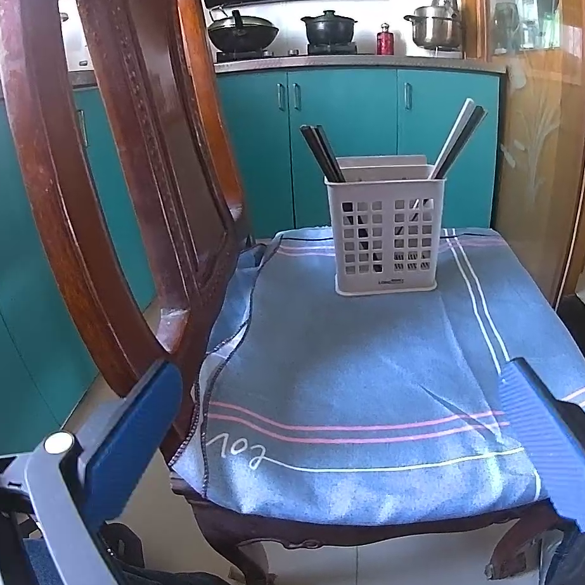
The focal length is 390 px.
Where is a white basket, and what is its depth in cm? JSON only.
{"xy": [388, 212], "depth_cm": 45.3}
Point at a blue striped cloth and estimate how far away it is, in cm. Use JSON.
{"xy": [342, 409], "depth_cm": 32.4}
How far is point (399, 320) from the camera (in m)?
0.447
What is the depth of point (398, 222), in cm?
46.1
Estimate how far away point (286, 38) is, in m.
1.670
